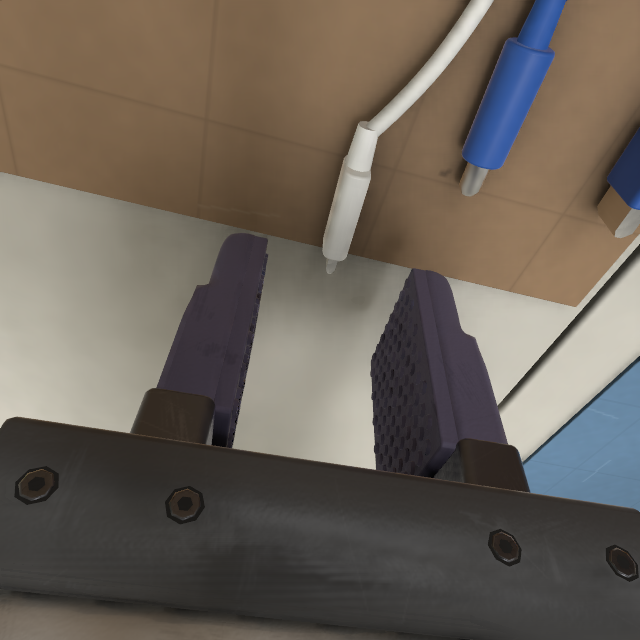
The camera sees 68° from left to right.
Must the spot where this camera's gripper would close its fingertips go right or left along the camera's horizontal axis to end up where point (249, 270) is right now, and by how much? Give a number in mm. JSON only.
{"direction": "left", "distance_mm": 17}

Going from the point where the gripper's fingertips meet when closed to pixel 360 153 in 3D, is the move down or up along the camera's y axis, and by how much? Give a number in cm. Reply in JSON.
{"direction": "up", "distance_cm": 3.6}

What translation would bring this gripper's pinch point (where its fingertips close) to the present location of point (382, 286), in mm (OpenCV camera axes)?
(19, -7, 24)

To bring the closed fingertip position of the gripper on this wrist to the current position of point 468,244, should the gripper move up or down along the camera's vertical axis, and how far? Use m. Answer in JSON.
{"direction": "up", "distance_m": 0.019}

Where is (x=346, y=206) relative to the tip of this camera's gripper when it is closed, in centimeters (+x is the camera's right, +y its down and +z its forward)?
(0.5, -2.5, -1.2)

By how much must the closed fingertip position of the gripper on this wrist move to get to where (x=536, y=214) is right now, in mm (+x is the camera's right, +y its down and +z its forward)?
(59, -26, 1)

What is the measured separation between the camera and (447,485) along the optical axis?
2.73 inches

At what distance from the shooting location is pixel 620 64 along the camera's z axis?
0.106m

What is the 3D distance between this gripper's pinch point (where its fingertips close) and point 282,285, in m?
0.030

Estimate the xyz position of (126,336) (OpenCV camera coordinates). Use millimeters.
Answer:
(-73, 6, 178)

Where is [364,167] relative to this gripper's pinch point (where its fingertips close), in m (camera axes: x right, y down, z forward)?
(0.009, -0.034, -0.016)

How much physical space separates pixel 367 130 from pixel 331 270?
0.134ft

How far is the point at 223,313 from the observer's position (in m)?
0.093

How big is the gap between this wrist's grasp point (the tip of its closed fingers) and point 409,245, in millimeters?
33

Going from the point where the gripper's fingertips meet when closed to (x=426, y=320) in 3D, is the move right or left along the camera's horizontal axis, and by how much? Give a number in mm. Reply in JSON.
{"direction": "right", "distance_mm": 23}

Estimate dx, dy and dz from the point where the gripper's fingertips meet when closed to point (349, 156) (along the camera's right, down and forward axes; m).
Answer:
(0.006, -0.036, -0.016)

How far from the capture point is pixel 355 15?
4.00 inches

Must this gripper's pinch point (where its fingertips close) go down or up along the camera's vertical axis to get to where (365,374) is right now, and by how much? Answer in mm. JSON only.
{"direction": "down", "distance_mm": 26}
